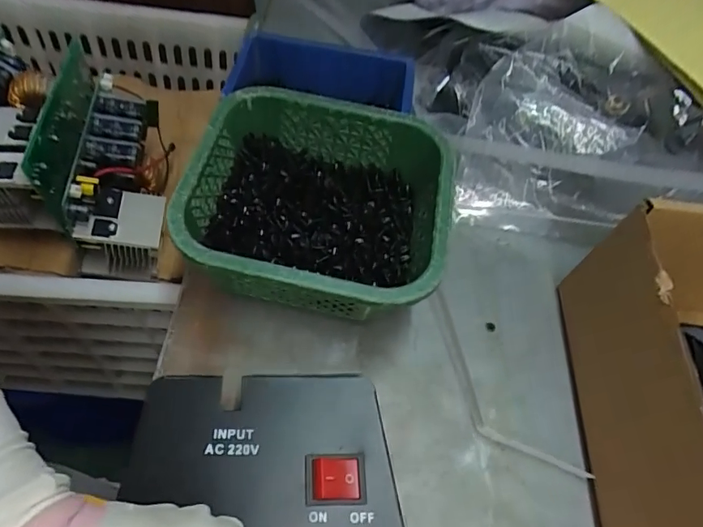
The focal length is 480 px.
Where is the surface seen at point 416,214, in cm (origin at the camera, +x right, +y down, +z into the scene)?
(4.6, -3.5, 35.3)

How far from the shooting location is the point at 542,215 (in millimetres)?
402

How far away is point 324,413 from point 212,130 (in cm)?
20.1

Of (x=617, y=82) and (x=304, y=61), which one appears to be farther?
(x=304, y=61)

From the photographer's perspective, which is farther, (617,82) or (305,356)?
(617,82)

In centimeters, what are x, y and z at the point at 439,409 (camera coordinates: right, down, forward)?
(5.6, 9.4, 31.8)

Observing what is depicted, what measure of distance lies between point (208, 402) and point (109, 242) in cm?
19.6

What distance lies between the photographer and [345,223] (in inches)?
14.13

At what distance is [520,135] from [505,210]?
6.1cm

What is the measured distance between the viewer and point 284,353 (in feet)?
1.061

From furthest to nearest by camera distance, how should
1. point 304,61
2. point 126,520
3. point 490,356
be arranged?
point 304,61 > point 490,356 > point 126,520

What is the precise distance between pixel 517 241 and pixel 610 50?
155mm

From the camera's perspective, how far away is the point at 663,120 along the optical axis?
37.2 cm

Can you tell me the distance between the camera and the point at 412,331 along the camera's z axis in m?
0.338

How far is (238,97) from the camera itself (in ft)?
1.126

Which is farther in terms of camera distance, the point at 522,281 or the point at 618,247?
the point at 522,281

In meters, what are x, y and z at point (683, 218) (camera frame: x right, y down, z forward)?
(0.192, -0.026, 0.300)

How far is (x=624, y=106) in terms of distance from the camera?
14.68 inches

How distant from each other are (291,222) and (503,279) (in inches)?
6.70

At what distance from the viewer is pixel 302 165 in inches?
14.72

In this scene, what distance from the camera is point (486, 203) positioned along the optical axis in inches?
16.08

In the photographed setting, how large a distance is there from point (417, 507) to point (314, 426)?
75mm

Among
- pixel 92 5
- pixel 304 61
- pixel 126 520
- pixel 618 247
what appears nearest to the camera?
pixel 126 520
